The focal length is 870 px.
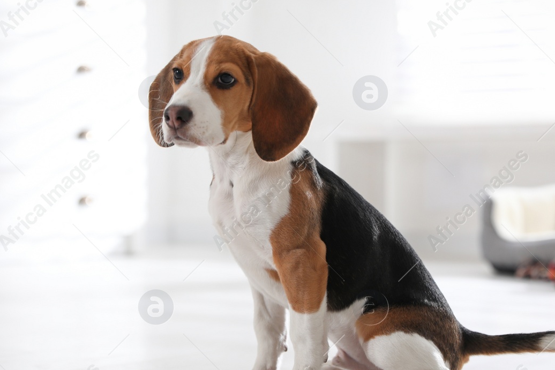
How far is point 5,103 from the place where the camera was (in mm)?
5288

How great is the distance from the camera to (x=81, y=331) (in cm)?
284

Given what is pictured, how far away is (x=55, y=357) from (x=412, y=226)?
4.17 m

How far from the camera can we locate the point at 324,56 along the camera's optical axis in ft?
21.5

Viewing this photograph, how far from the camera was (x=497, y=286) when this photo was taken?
14.0 ft

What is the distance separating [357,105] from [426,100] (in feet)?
1.66

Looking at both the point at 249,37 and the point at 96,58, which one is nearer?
the point at 96,58

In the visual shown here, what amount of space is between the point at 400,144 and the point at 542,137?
1013mm

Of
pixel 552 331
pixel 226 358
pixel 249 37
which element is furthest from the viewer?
pixel 249 37

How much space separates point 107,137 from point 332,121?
1.69 meters

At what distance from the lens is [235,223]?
1.75 metres

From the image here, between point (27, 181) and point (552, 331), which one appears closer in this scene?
point (552, 331)

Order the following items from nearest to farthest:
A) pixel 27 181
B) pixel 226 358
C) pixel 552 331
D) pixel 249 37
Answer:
1. pixel 552 331
2. pixel 226 358
3. pixel 27 181
4. pixel 249 37

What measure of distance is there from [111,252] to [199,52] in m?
4.36

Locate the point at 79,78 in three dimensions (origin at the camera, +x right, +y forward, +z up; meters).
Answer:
(-1.30, 5.68, 0.69)

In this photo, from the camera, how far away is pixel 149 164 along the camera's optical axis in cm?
680

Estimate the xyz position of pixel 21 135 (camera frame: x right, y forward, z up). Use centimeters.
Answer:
(-159, 536, 31)

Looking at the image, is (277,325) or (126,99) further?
(126,99)

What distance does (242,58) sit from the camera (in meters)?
1.71

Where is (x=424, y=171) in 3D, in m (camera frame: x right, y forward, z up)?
(1.04, 6.18, 0.09)

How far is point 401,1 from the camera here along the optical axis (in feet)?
20.7

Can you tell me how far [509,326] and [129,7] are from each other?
3907mm

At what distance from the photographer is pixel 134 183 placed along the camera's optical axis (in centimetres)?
608
